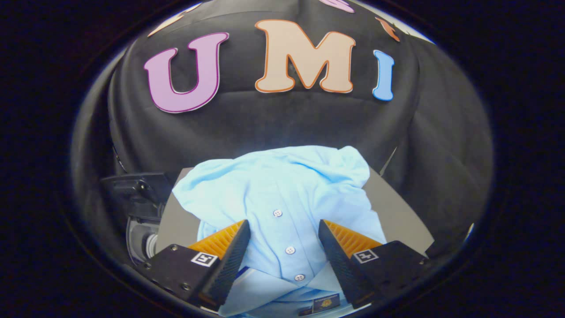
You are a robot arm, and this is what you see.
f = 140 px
**Question:** I need to know: is the grey table at (397, 212) over 30 centimeters from the camera?
**Answer:** No

**Question:** Estimate the camera's range to the spot at (344, 120). Give it in cm.
**Answer:** 54.2 centimeters

**Question:** Measured from the camera, is the spot at (280, 88) farther than the spot at (369, 109)?
**Answer:** No

**Question:** distance camera the spot at (344, 246)
Give it in cm.
**Answer:** 8.5 centimeters

**Question:** How far is the spot at (164, 192) away from the grey table at (397, 212) in cm?
**Answer:** 52.9 centimeters

**Question:** What's the z-distance of the spot at (293, 66) from the camera in cm?
**Answer:** 35.3 centimeters

**Question:** Does the gap between the lens and the spot at (164, 192) exceed 18 centimeters?
**Answer:** Yes

**Question:** Give the 3D distance separating the spot at (344, 120) and the spot at (293, 66). Give it in cm.
**Answer:** 32.2 centimeters

